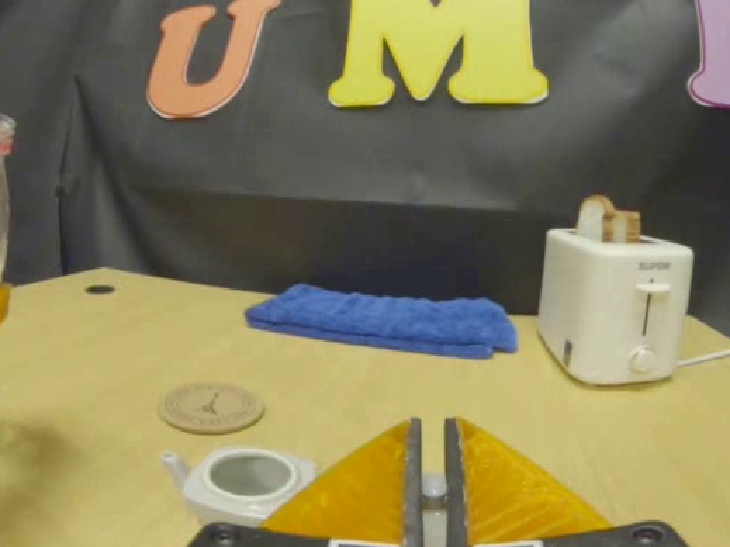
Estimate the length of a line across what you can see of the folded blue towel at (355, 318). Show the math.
Physical size ≈ 38.4 cm
Edges: (245, 310), (517, 332)
Size in pixels = √((517 - 245)² + (332 - 310)²) = 273 px
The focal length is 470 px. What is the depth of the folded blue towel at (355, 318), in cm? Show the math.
Depth = focal length · physical size / size in pixels = 470 · 38.4 / 273 = 66.1 cm
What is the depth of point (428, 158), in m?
0.72
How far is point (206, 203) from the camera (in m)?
0.80
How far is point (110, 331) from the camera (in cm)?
51.6
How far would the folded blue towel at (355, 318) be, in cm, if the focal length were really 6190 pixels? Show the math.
Depth = focal length · physical size / size in pixels = 6190 · 38.4 / 273 = 870.7 cm
